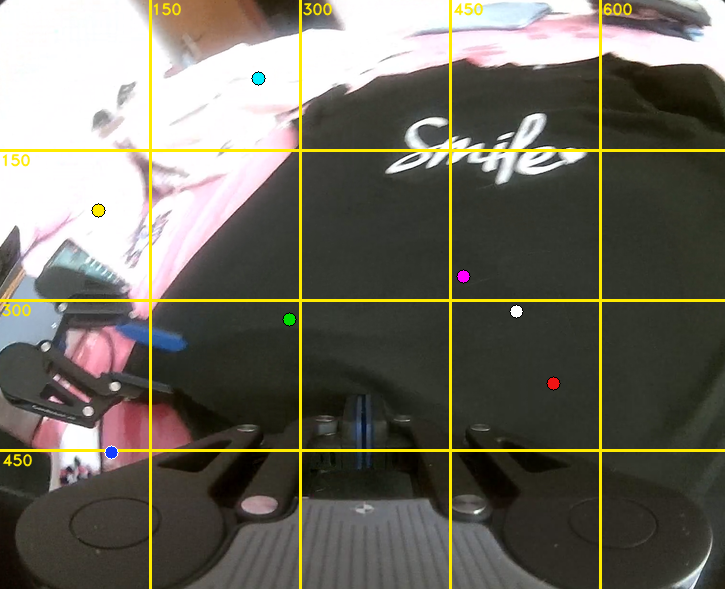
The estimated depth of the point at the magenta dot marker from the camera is 19 centimeters.
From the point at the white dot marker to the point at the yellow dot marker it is 62 centimeters.
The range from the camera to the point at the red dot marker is 13 centimeters.
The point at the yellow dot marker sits 47 centimeters from the camera.
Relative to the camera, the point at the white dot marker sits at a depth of 16 centimeters.
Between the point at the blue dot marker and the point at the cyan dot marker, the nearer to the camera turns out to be the point at the blue dot marker.
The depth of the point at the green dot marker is 23 centimeters.
